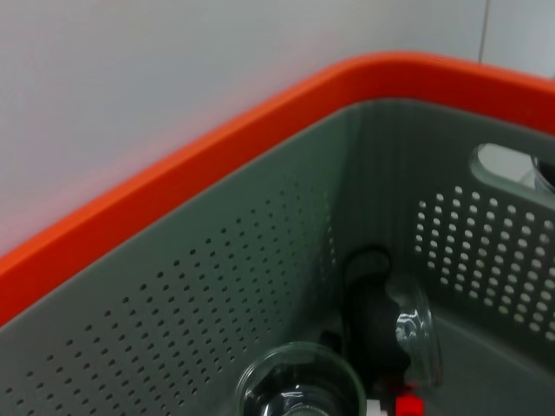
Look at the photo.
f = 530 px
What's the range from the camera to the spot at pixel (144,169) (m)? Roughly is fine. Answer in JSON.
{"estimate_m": 0.24}
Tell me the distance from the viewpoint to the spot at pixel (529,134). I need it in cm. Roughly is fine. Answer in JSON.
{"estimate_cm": 26}
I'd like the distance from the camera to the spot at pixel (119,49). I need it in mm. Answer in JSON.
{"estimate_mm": 207}
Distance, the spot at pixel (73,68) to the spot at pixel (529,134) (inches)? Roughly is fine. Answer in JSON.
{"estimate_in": 8}
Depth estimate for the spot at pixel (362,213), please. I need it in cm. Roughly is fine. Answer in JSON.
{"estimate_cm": 35}
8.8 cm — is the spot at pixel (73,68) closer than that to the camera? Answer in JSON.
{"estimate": false}
